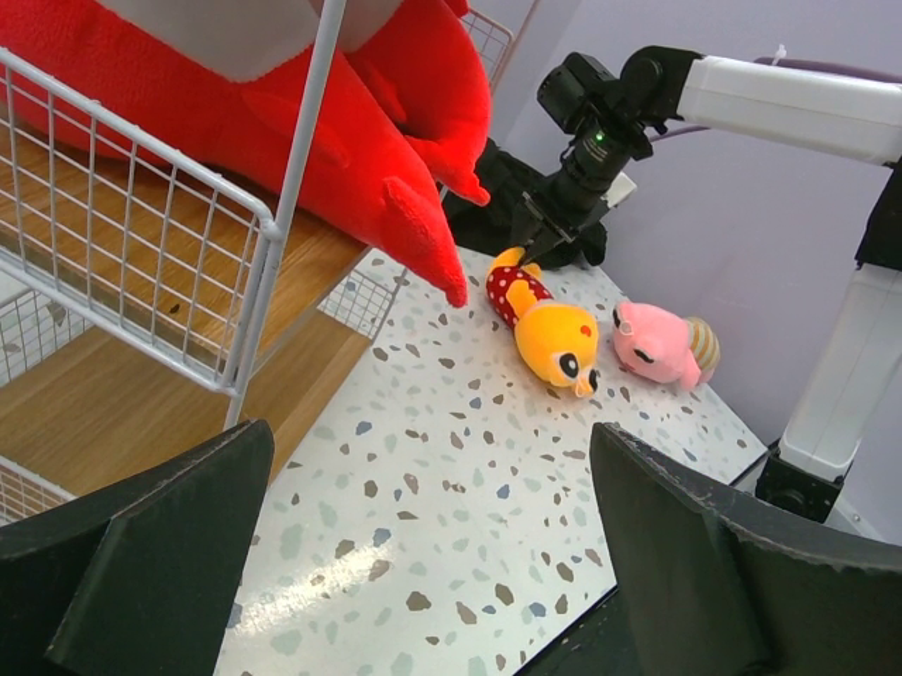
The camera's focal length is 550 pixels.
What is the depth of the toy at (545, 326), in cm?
67.4
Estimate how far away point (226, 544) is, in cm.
11.8
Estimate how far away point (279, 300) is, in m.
0.21
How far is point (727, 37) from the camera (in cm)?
77.9
